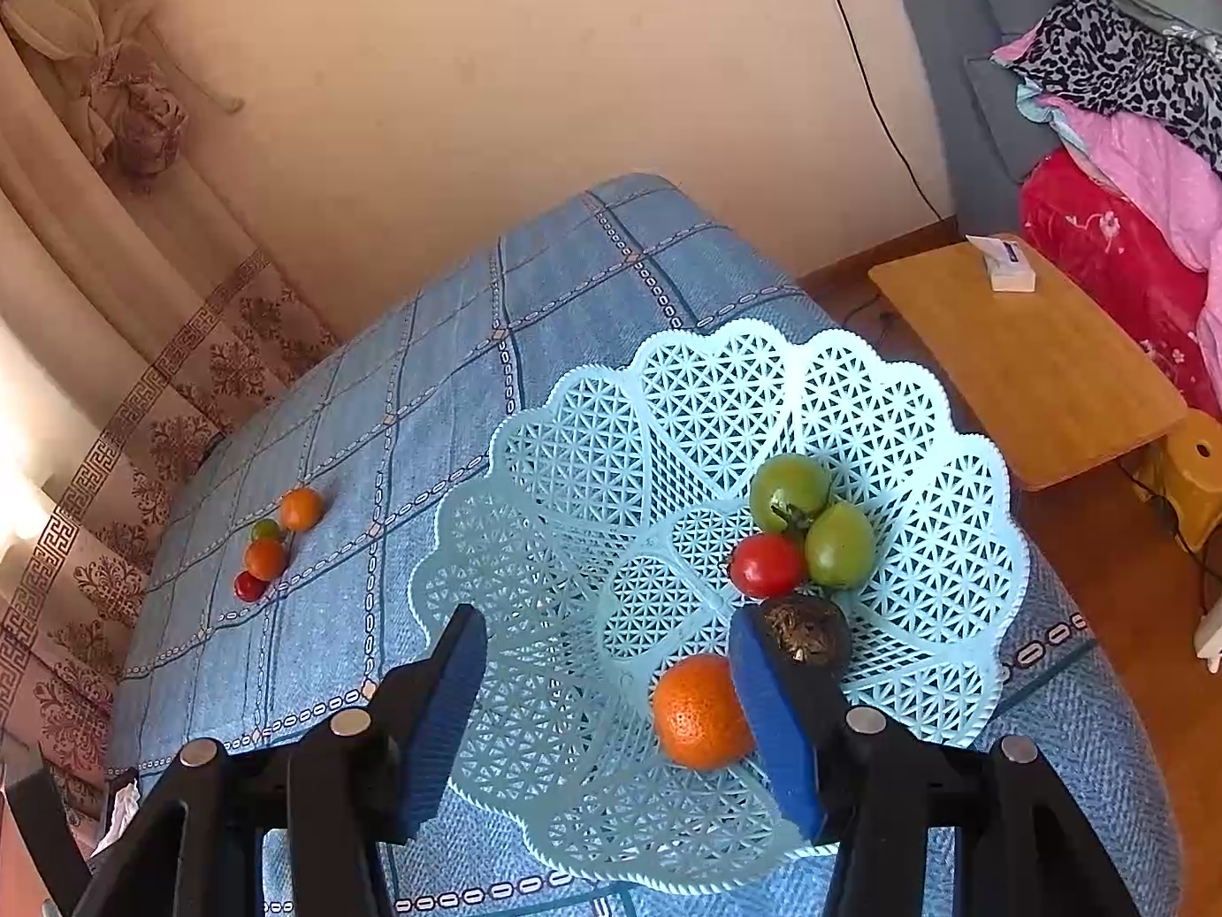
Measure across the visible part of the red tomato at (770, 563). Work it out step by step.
True size: about 2.8 cm
Endpoints: (729, 574), (803, 556)
Apparent size = sqrt((803 - 729)^2 + (574 - 556)^2) = 76 px
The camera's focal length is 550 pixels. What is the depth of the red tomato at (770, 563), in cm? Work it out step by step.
Distance from the camera = focal length * true size / apparent size = 550 * 2.8 / 76 = 20.3 cm
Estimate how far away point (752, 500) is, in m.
0.212
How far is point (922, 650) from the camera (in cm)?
14.8
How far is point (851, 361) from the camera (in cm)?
20.0
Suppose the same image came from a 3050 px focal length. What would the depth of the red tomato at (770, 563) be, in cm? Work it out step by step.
Distance from the camera = focal length * true size / apparent size = 3050 * 2.8 / 76 = 112.4 cm
